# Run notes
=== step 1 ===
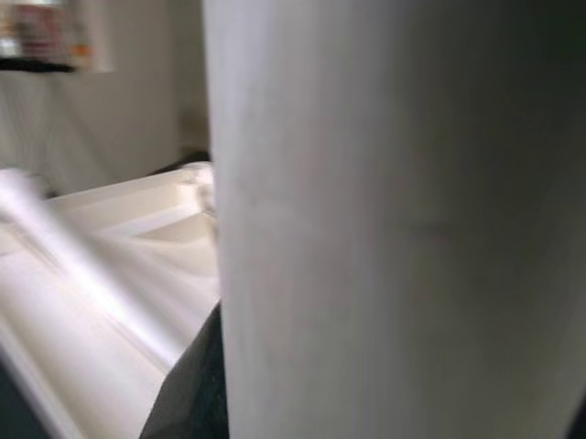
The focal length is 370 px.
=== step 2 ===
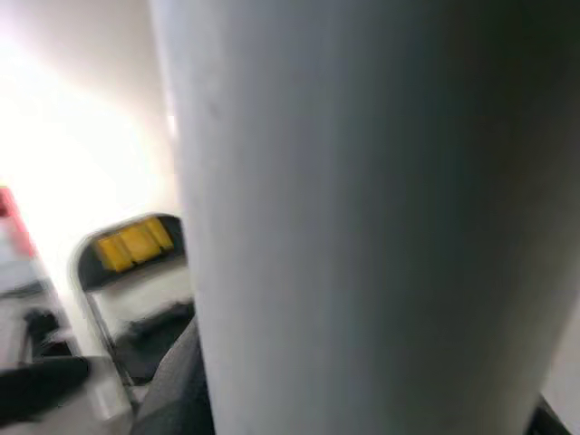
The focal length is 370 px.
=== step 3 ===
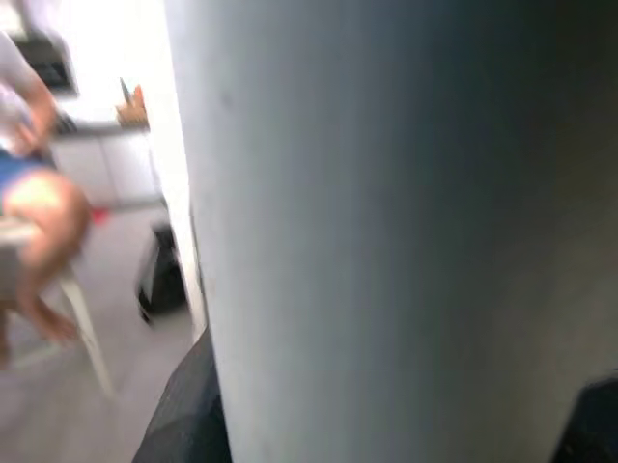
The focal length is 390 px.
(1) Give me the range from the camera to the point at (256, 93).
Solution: 48 millimetres.
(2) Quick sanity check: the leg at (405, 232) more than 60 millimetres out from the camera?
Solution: Nope.
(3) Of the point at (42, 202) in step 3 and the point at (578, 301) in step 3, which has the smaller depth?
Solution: The point at (578, 301) in step 3.
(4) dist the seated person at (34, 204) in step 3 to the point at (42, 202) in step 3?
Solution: 18 millimetres.
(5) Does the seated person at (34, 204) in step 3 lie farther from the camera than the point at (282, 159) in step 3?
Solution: Yep.
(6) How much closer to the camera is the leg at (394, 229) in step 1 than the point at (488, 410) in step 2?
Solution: 26 millimetres.
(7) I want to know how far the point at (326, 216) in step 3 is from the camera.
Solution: 51 millimetres.
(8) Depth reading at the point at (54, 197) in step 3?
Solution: 885 millimetres.
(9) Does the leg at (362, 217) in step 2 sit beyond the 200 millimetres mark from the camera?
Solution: Nope.
